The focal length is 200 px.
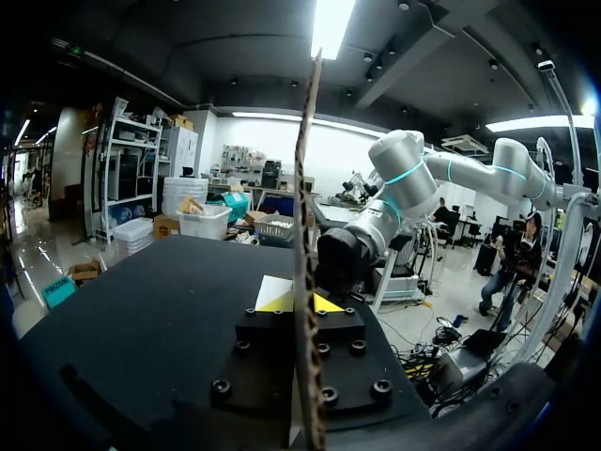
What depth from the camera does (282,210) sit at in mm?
4412

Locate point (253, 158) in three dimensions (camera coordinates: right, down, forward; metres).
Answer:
(-1.269, -1.610, 4.846)

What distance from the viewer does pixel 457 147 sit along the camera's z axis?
3927 millimetres

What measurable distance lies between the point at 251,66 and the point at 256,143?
6.805 ft

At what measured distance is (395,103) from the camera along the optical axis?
386.4 centimetres

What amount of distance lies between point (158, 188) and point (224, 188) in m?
1.67

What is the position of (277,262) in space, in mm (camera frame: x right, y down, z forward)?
(-77, 131, 607)

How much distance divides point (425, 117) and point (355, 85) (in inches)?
88.04

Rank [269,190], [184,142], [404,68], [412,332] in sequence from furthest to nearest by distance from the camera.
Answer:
[269,190] → [184,142] → [404,68] → [412,332]

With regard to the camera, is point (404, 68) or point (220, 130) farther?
point (220, 130)

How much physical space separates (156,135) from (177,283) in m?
3.79

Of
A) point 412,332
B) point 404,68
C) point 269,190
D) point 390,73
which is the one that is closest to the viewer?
point 412,332

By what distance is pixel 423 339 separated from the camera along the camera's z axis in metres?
1.16

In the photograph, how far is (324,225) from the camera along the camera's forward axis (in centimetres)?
131.0

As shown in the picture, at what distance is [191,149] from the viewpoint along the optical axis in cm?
380.1

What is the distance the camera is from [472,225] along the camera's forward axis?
467.7 centimetres

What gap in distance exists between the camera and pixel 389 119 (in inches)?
164.30

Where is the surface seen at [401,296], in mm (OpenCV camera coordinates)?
(967, 739, 1662)

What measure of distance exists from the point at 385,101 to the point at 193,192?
462.1 centimetres

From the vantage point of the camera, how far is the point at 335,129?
4729 millimetres

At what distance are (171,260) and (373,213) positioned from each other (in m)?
0.55

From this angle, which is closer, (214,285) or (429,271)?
(214,285)

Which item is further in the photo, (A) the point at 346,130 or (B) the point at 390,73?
(A) the point at 346,130
